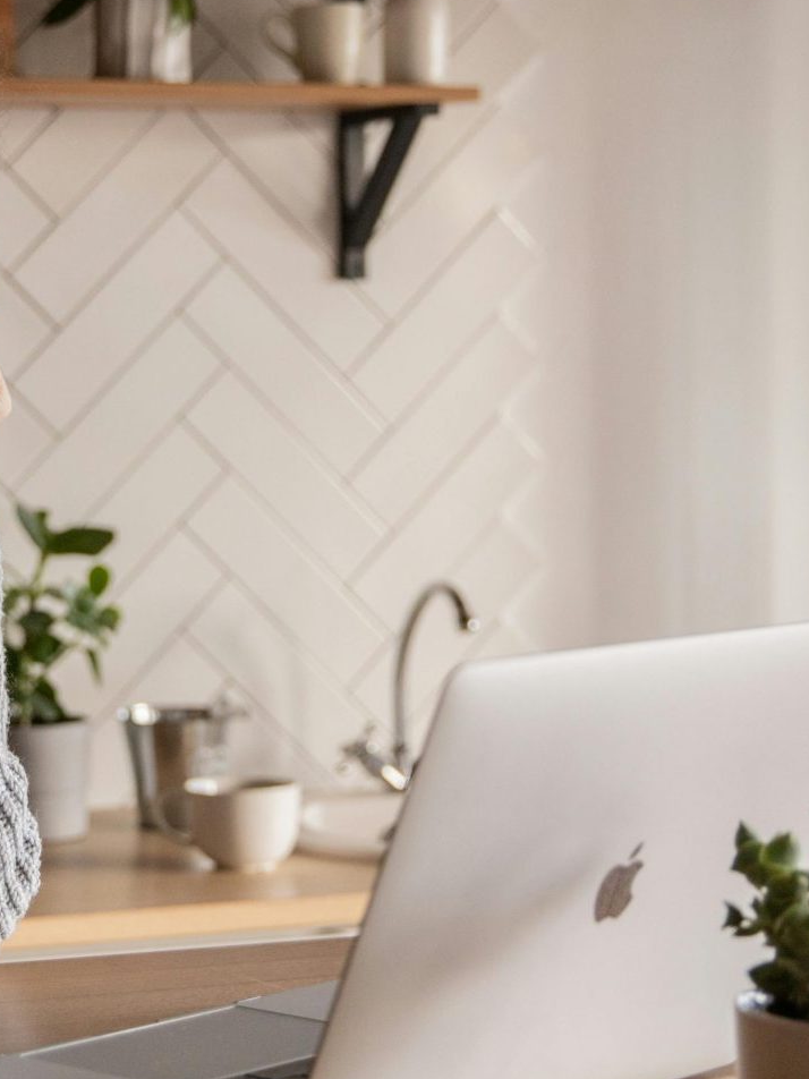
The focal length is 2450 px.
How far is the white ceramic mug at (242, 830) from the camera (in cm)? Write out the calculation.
Opposite edges: (184, 817), (300, 817)
True size ≈ 12.2 cm
Size in pixels = 300 - 184 = 116 px
Depth = focal length * true size / size in pixels = 2450 * 12.2 / 116 = 257.7 cm
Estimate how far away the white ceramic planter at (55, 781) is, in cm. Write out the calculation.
Opposite edges: (49, 723), (49, 842)
True size ≈ 13.0 cm
Size in pixels = 842 - 723 = 119 px
Depth = focal length * true size / size in pixels = 2450 * 13.0 / 119 = 267.6 cm
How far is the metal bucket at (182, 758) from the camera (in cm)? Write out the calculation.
Opposite edges: (182, 705), (182, 835)
True size ≈ 14.7 cm
Size in pixels = 835 - 705 = 130 px
Depth = focal length * true size / size in pixels = 2450 * 14.7 / 130 = 277.0 cm
